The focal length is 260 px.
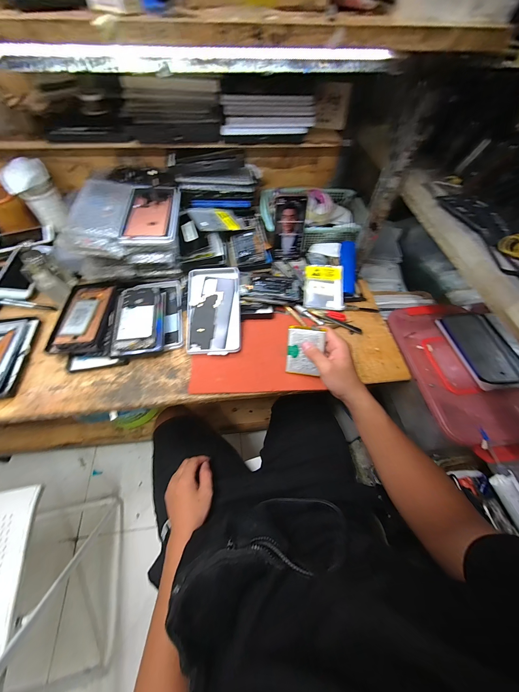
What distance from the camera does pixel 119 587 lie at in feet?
2.68

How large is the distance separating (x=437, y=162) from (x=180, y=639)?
805 millimetres

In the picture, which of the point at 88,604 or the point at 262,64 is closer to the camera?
the point at 262,64

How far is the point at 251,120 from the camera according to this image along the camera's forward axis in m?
0.53

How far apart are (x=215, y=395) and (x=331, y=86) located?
66.0cm

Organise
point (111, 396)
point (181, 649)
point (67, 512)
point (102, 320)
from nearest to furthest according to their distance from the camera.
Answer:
point (181, 649), point (111, 396), point (102, 320), point (67, 512)

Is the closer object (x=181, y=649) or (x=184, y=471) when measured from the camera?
(x=181, y=649)

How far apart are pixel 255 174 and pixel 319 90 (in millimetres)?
204

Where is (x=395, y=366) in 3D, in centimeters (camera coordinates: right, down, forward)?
(26.0, 3.9, 49.3)

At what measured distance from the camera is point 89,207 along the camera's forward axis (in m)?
0.49

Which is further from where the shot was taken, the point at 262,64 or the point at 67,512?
the point at 67,512

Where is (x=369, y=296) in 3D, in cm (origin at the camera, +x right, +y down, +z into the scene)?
(25.4, -11.3, 59.2)

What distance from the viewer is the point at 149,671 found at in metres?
0.32

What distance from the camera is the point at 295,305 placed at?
552 millimetres

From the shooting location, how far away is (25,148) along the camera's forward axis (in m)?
0.55

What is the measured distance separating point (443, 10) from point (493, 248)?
0.852 ft

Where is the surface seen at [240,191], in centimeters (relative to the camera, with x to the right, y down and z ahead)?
(-4.6, -37.1, 61.8)

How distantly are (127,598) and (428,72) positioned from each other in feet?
4.57

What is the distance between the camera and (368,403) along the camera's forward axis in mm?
416

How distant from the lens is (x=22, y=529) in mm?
565

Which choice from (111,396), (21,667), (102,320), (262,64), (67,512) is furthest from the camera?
(67,512)

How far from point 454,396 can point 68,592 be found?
120.9 centimetres

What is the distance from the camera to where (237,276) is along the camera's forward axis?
0.53 metres
